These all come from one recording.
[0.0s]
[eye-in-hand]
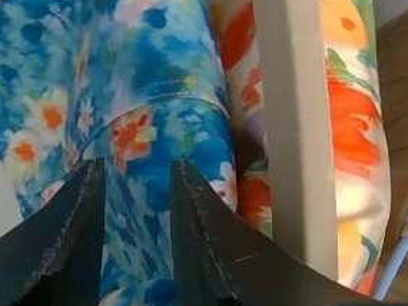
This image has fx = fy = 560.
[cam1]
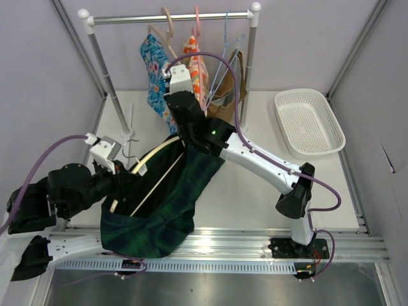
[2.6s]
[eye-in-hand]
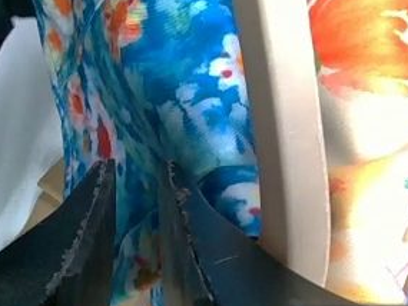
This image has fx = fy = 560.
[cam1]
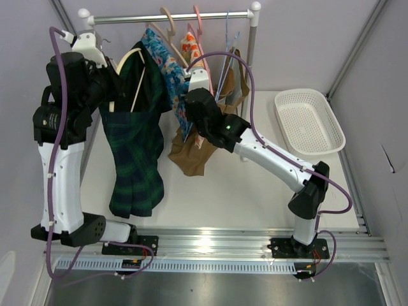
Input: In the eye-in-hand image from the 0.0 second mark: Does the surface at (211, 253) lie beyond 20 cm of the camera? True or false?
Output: false
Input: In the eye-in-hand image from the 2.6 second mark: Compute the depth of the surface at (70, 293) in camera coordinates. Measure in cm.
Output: 8.1
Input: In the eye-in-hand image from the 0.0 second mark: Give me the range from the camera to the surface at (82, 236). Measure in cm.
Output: 11.2
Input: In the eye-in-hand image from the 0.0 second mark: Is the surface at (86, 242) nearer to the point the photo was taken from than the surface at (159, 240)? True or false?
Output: true
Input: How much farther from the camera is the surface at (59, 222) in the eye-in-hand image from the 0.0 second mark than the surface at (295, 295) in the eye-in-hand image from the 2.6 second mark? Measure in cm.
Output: 2.1
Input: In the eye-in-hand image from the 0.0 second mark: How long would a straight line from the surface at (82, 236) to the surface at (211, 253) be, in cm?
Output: 2.9
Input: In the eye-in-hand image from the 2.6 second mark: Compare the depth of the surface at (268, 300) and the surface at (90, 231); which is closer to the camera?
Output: surface at (268, 300)
